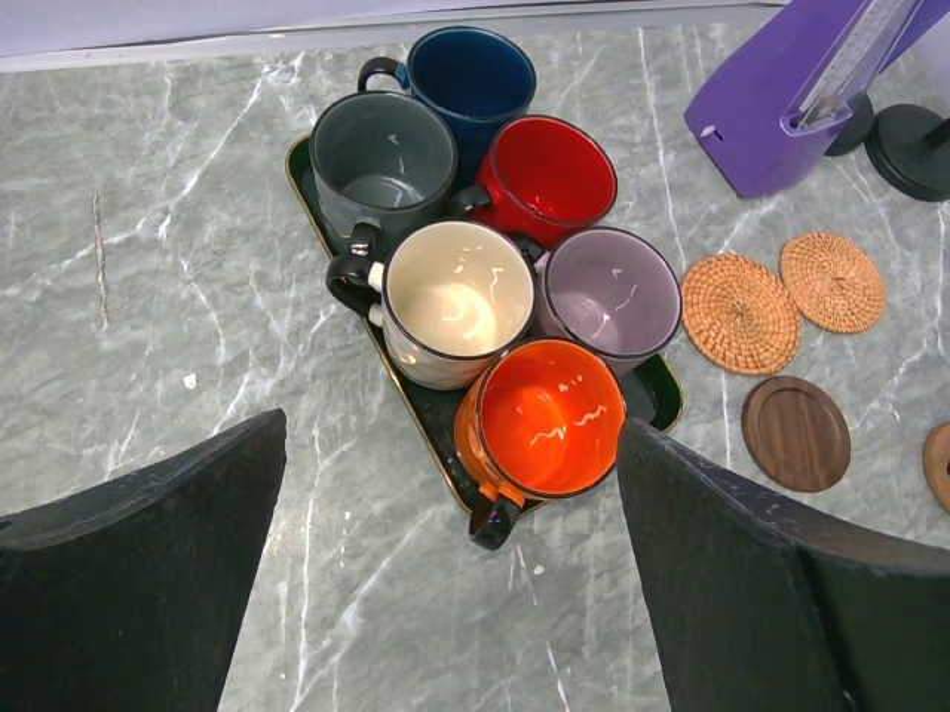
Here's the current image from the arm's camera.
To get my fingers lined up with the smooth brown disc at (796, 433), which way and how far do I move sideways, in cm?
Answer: About 25.0 cm to the right.
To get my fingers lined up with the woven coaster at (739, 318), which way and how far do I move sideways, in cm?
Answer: About 21.8 cm to the right.
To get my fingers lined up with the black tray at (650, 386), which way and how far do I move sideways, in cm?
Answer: About 13.5 cm to the right.
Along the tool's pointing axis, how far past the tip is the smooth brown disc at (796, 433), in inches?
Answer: About 6.2 in, forward only.
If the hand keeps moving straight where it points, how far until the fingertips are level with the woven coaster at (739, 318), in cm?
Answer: Close to 24.5 cm.
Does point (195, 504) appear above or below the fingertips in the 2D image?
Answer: Point (195, 504) appears below the fingertips in the 2D image.
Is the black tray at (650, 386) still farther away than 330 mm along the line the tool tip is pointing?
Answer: No.
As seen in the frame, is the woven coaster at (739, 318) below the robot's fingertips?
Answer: No.
